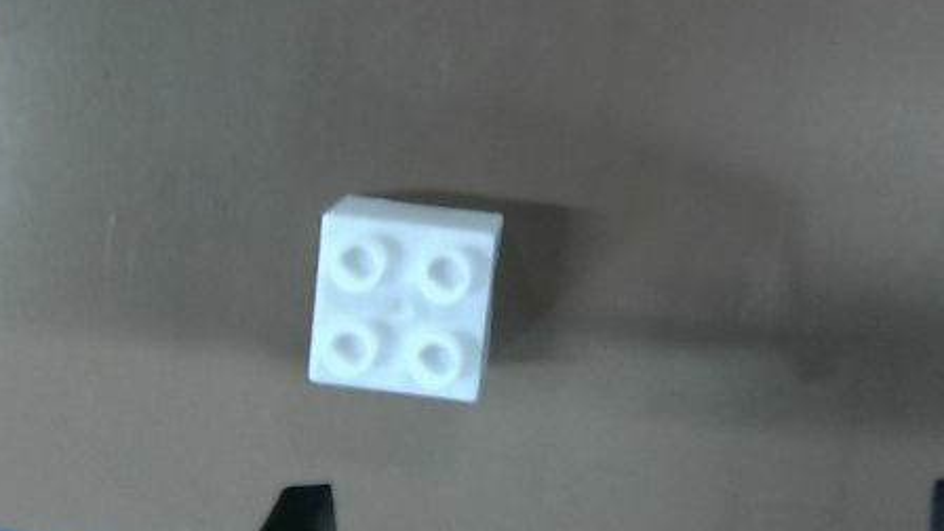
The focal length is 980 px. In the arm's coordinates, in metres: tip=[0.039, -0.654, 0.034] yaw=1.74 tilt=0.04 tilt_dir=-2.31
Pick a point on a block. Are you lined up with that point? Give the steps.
Block: at (403, 268)
Going straight down, the gripper lands at: (628, 410)
Error right in the picture ≈ -0.042 m
Error up in the picture ≈ 0.035 m
Picture right, in the arm's axes = (cos(yaw), sin(yaw)) = (cos(1.74), sin(1.74)) = (-0.168, 0.986)
Picture up, in the arm's axes = (-sin(yaw), cos(yaw)) = (-0.986, -0.168)
Move = error right * picture right + error up * picture up = -0.042 * (-0.168, 0.986) + 0.035 * (-0.986, -0.168) = (-0.027, -0.047) m
New position = tip + move = (0.039, -0.654) + (-0.027, -0.047) = (0.012, -0.701) m
Distance to move = sqrt((-0.027)^2 + (-0.047)^2) = 0.054 m
Lined up (within 0.02 m)? 0.054 >= 0.02, so no
